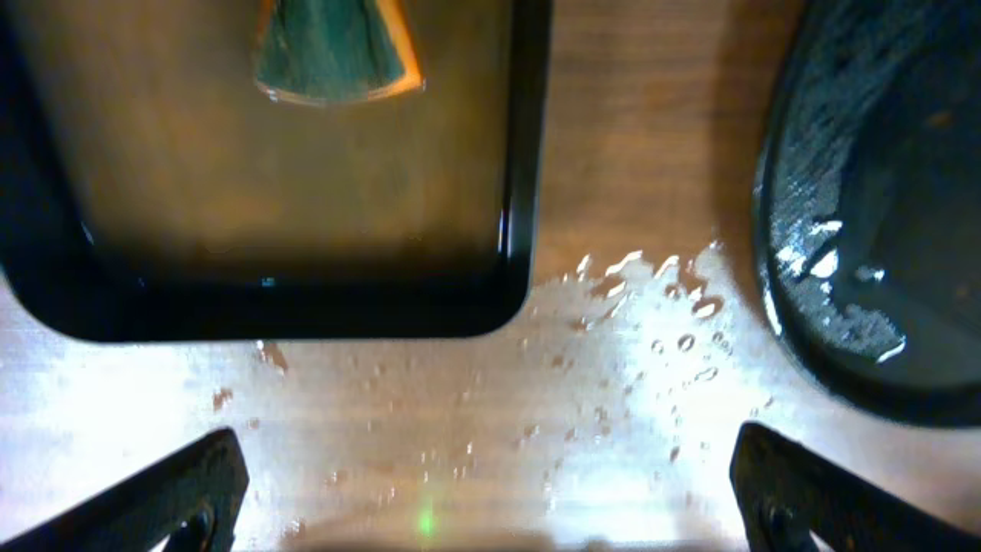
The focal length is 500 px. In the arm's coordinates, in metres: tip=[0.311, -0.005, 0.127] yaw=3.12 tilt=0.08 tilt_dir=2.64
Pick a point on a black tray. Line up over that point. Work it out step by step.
Black tray: at (97, 304)
Going straight down, the gripper lands at: (468, 207)
Offset right in the image ≈ -0.149 m
Offset up in the image ≈ -0.030 m
Image right, in the arm's axes = (cos(yaw), sin(yaw)) = (cos(3.12), sin(3.12)) = (-1.000, 0.022)
Image up, in the arm's axes = (-sin(yaw), cos(yaw)) = (-0.022, -1.000)
Move = offset right × image right + offset up × image up = -0.149 × (-1.000, 0.022) + (-0.030) × (-0.022, -1.000) = (0.150, 0.027) m
New position = tip + move = (0.311, -0.005) + (0.150, 0.027) = (0.461, 0.022) m
Length of the move = √(0.150² + 0.027²) = 0.152 m
Lined up before moving (within 0.02 m)? 0.152 ≥ 0.02, so no
